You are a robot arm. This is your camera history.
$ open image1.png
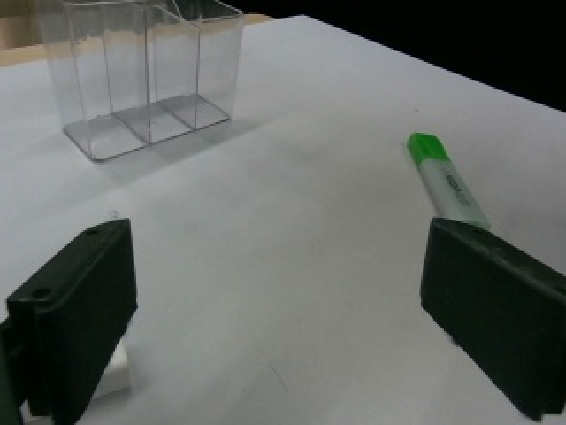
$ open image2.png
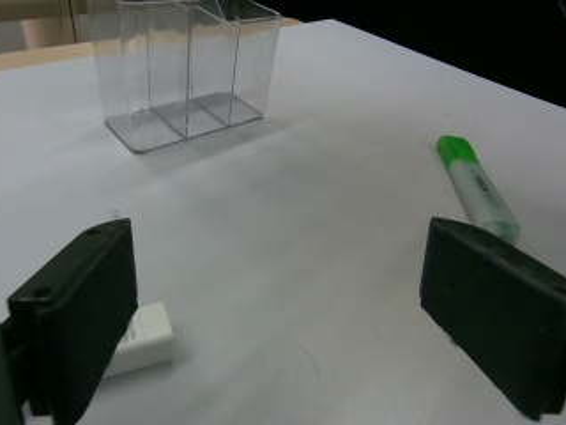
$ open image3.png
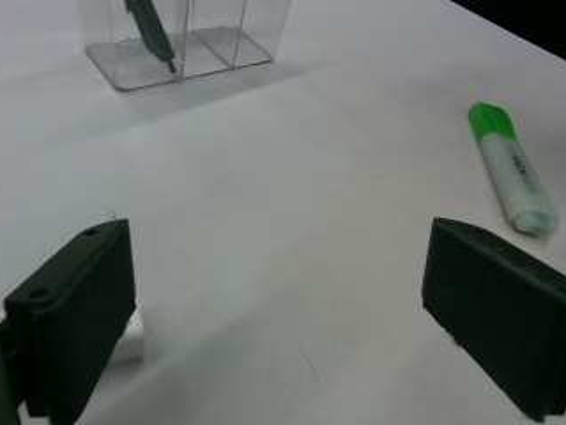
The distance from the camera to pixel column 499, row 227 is 23.4 centimetres.
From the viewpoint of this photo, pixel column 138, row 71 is 22.1 centimetres away.
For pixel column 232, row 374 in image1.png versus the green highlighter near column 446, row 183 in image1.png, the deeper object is the green highlighter near column 446, row 183 in image1.png.
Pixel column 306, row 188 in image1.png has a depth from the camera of 27.7 centimetres.
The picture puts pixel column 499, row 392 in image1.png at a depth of 18.5 centimetres.
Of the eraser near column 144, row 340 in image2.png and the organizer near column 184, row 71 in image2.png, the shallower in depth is the eraser.
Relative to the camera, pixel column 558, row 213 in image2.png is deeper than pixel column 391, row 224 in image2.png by 4.6 centimetres.
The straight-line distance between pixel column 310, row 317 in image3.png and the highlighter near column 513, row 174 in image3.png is 16.9 centimetres.
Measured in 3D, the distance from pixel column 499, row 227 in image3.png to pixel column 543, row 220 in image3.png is 2.1 centimetres.
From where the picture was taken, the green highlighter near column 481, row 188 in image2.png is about 28.8 centimetres away.
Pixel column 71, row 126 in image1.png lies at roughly 25.6 centimetres from the camera.
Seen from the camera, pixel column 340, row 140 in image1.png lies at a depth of 33.7 centimetres.
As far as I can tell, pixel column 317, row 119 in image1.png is 36.0 centimetres from the camera.
